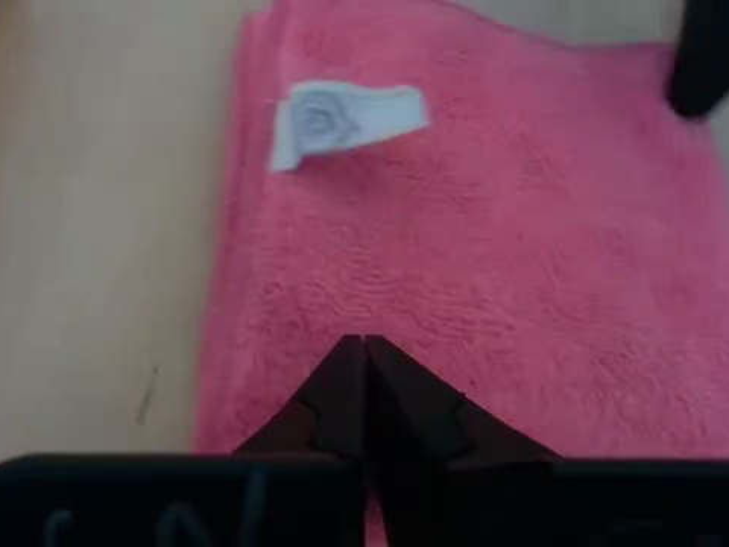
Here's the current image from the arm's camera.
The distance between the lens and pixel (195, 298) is 12.3 cm.
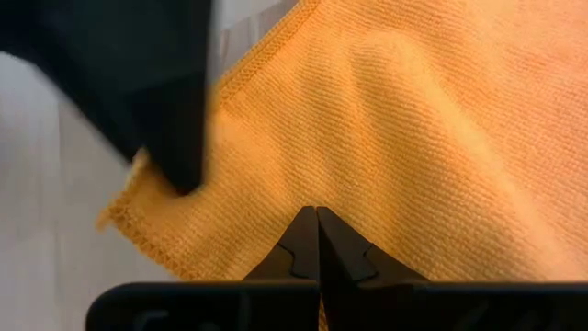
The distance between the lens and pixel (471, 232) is 9.7 cm.
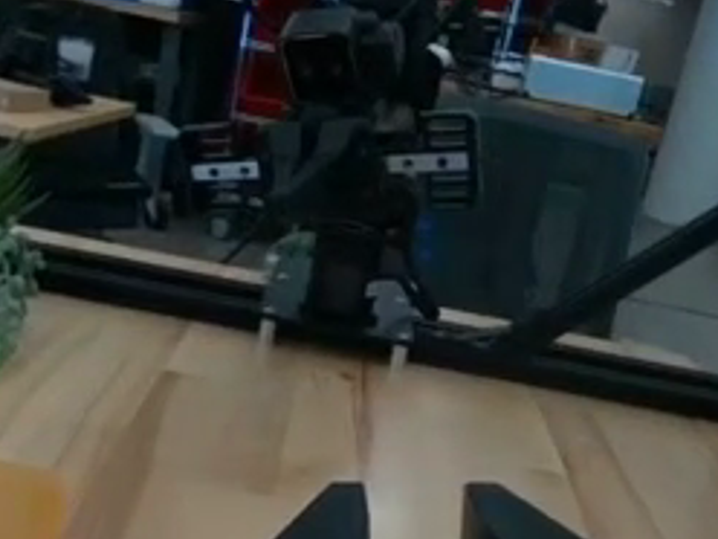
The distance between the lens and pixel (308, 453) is 57.3 cm.
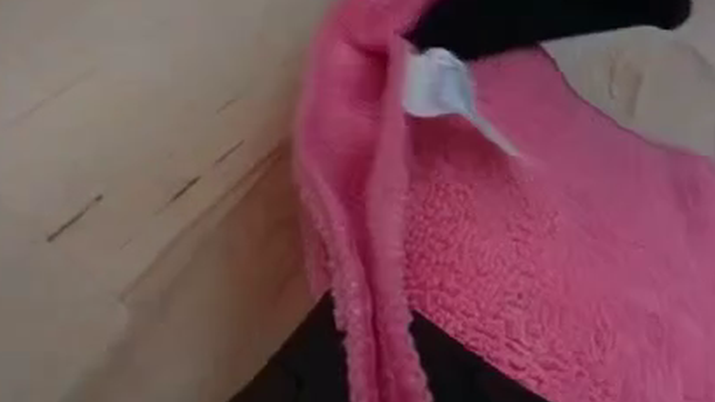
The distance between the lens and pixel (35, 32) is 10.0 cm.
